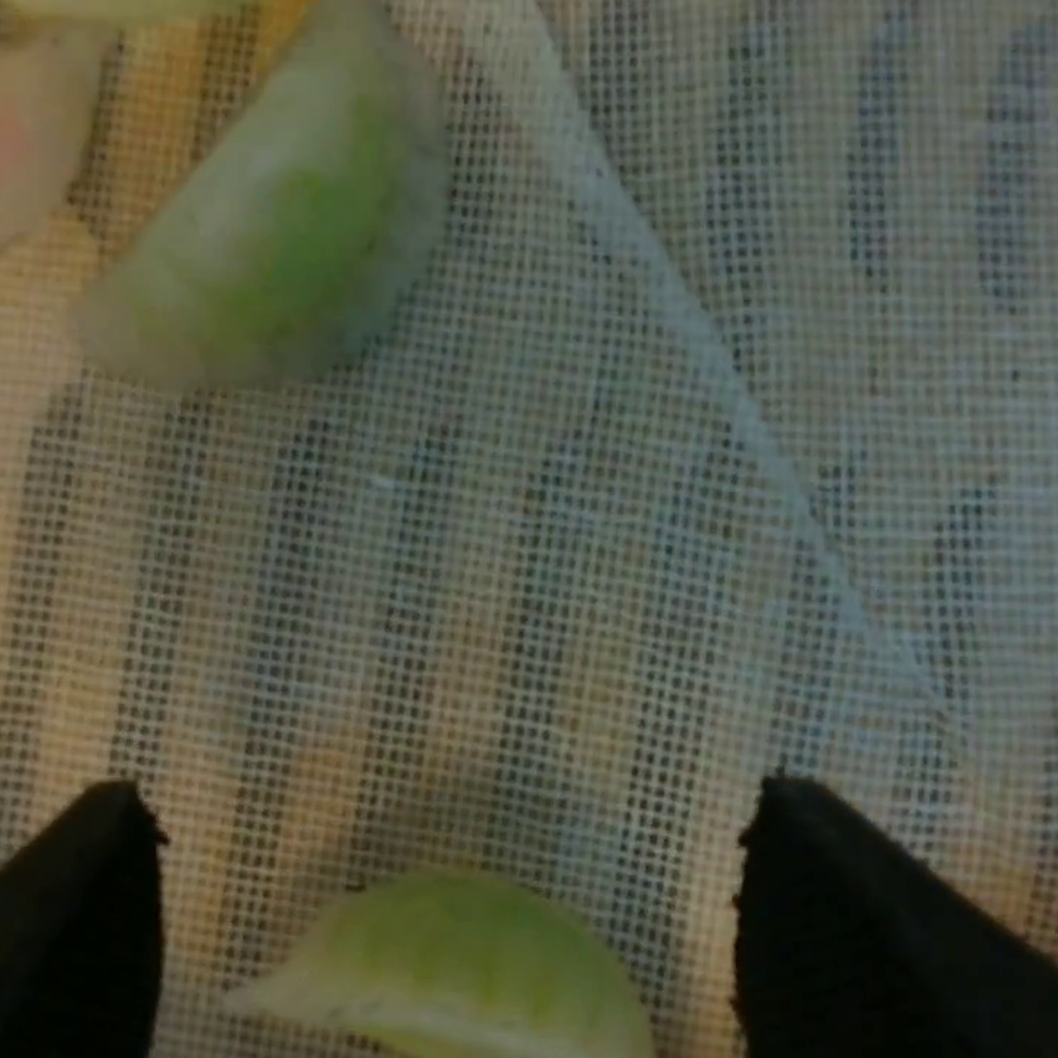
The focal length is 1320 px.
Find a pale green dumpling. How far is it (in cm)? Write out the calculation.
Position in the image: (451, 970)
Edge pixels: (281, 963), (622, 963)
Size in the image = 622 - 281 = 341 px
True size ≈ 3.4 cm
Distance = focal length * true size / size in the image = 1320 * 3.4 / 341 = 13.2 cm
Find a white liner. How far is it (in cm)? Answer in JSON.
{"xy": [795, 366], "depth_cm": 13.0}
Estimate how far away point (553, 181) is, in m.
0.132
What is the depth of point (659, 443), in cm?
13.2
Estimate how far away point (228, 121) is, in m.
0.135
